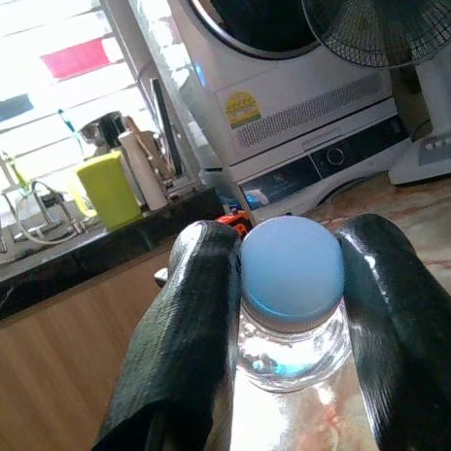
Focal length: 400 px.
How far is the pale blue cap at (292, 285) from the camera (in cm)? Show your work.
Actual size ~ 2.7 cm
Endpoints: (288, 216), (296, 331)
Size in pixels = sqrt((296 - 288)**2 + (331 - 216)**2) = 115 px
Depth = focal length * actual size / size in pixels = 400 * 2.7 / 115 = 9.4 cm
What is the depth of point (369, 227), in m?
0.089
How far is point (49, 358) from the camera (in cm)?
103.7
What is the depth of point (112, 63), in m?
1.386
